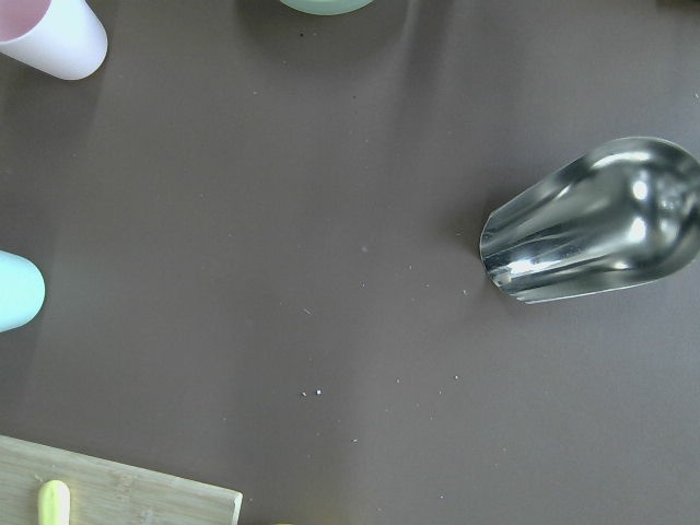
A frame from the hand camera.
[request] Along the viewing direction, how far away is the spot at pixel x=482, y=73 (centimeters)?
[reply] approximately 38.6 cm
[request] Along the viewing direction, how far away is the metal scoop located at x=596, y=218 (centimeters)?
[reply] approximately 34.5 cm
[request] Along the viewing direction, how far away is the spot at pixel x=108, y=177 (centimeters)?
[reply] approximately 39.9 cm
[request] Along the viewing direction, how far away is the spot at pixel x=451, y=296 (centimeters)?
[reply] approximately 37.6 cm
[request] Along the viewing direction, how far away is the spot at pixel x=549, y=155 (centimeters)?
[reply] approximately 37.9 cm
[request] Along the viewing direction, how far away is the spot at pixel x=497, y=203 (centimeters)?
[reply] approximately 37.9 cm
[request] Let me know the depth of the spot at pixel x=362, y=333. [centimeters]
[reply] approximately 37.9 cm
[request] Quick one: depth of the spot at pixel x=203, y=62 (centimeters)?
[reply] approximately 40.0 cm
